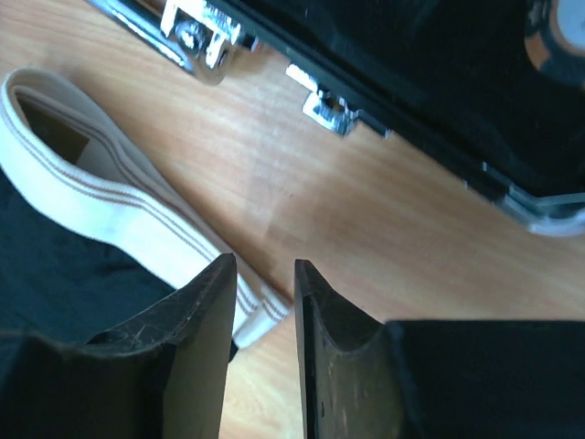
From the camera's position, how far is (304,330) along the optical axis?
95 millimetres

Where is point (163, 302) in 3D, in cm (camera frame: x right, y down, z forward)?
(-3.3, 2.1, 9.7)

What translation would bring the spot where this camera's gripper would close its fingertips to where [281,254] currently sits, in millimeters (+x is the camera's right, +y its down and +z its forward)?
(7, -2, 15)

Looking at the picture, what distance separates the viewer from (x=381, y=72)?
8.1 centimetres

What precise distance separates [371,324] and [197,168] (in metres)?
0.105

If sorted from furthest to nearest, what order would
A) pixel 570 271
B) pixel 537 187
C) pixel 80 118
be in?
pixel 80 118 → pixel 570 271 → pixel 537 187

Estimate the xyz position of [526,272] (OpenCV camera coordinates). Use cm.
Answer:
(7.6, 1.7, 13.0)

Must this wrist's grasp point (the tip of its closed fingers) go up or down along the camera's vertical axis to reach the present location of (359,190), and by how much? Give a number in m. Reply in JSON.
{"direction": "up", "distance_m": 0.027}

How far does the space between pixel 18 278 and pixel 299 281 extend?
0.670 ft

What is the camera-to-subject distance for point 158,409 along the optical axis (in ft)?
0.197

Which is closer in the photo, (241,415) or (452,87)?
(452,87)

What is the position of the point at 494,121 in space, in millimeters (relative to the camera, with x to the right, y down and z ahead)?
(42, -21, 83)

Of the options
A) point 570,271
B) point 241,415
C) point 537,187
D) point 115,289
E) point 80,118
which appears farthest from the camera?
point 241,415

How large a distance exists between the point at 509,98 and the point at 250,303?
0.395ft

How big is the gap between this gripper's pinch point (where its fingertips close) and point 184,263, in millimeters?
47

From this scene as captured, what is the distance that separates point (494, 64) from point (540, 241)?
62mm

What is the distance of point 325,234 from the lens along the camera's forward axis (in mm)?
152

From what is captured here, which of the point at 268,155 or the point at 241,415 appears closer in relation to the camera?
the point at 268,155

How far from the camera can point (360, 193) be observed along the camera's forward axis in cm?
13.9

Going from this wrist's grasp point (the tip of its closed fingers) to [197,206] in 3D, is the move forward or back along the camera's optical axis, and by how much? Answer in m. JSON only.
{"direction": "forward", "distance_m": 0.021}

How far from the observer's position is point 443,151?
0.278ft

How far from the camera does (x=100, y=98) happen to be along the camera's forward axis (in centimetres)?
16.4

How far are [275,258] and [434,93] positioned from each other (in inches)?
4.01

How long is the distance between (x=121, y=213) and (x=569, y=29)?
164 mm

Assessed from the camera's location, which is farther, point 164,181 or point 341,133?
point 164,181

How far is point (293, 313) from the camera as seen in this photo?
0.578ft

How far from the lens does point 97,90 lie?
0.533ft
